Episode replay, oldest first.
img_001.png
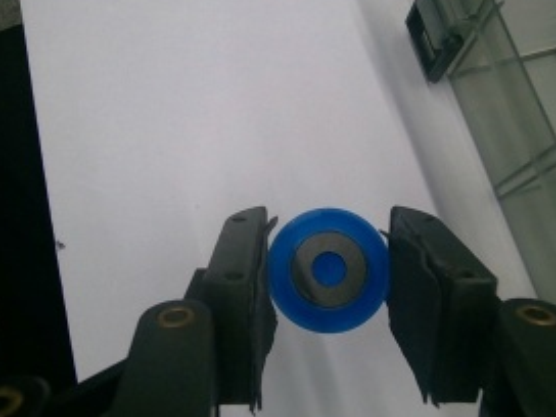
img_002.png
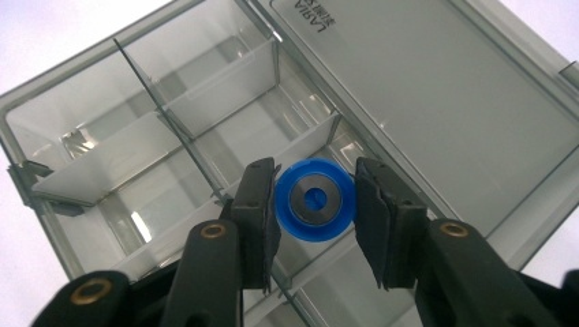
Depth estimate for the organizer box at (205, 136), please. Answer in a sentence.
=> The camera sees the organizer box at (205, 136) at a depth of 171 mm.
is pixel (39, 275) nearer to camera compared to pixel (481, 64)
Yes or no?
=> Yes.
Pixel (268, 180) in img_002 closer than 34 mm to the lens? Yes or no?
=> No.
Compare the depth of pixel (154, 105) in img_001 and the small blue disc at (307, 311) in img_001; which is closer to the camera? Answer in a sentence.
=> Pixel (154, 105) in img_001 and the small blue disc at (307, 311) in img_001 differ in depth, and the closer of them is the small blue disc at (307, 311) in img_001.
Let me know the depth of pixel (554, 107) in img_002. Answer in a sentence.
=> The range from the camera to pixel (554, 107) in img_002 is 172 mm.
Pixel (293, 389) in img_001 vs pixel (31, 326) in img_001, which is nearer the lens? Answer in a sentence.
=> From the camera's viewpoint, the closer of pixel (293, 389) in img_001 and pixel (31, 326) in img_001 is pixel (293, 389) in img_001.
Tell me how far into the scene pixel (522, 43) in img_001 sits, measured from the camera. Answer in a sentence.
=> Relative to the camera, pixel (522, 43) in img_001 sits at a depth of 153 mm.
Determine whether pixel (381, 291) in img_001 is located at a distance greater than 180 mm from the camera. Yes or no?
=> No.
